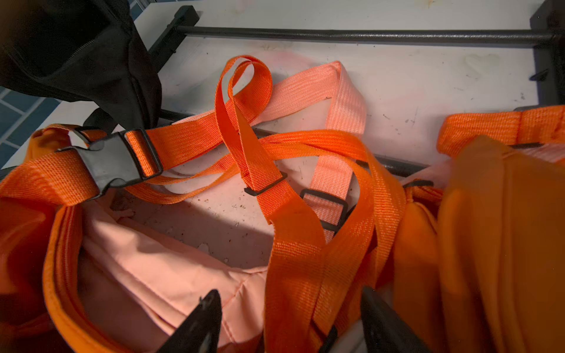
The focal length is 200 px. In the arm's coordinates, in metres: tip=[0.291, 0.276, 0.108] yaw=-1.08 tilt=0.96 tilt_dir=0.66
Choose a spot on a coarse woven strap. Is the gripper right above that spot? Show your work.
Coarse woven strap: pixel (518, 126)
Going straight down, the gripper lands at: (310, 294)
Offset right in the picture ≈ 0.179 m
Offset up in the picture ≈ 0.114 m
Picture right, in the arm's axes = (cos(yaw), sin(yaw)) = (cos(-1.08), sin(-1.08)) = (0.471, -0.882)
Picture up, in the arm's axes = (-sin(yaw), cos(yaw)) = (0.882, 0.471)
Move = offset right × picture right + offset up × picture up = 0.179 × (0.471, -0.882) + 0.114 × (0.882, 0.471) = (0.185, -0.104) m
Target = tip + move = (0.291, 0.276) + (0.185, -0.104) = (0.476, 0.172) m
Distance to move = √(0.185² + (-0.104)²) = 0.212 m
Lined up (within 0.02 m)? 0.212 ≥ 0.02, so no
